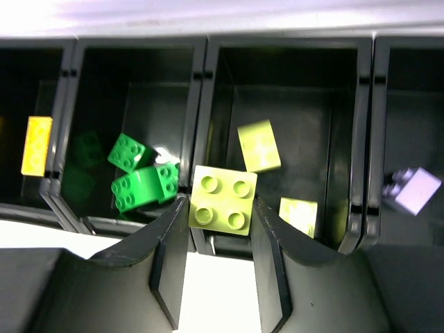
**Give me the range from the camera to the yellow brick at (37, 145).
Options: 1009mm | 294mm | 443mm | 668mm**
294mm

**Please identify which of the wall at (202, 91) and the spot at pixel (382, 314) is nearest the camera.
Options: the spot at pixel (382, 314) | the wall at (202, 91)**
the spot at pixel (382, 314)

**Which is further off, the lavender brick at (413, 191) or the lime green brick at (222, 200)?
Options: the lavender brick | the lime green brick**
the lavender brick

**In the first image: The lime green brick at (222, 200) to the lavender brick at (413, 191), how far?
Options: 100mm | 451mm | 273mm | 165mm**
165mm

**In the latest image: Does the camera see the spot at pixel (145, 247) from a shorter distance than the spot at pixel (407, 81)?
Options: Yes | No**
Yes

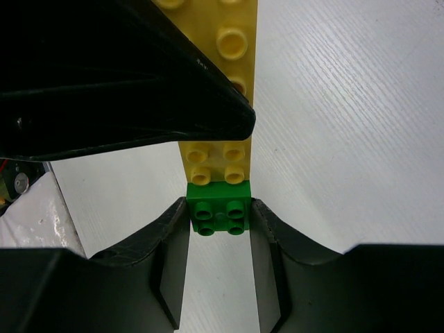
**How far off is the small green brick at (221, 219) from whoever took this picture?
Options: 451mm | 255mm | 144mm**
144mm

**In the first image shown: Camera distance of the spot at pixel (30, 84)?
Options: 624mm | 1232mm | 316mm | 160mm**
316mm

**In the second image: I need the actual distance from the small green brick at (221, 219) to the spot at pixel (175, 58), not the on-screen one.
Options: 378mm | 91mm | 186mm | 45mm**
91mm

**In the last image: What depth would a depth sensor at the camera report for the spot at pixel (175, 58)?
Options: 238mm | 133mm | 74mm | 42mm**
74mm

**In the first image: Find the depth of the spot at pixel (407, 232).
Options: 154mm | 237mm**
237mm

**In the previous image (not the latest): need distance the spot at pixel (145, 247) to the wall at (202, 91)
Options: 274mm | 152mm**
152mm

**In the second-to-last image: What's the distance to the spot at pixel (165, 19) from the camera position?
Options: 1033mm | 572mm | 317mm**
317mm

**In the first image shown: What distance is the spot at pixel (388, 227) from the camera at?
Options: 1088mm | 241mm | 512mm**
241mm

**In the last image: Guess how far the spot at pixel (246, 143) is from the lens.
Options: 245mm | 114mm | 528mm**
114mm

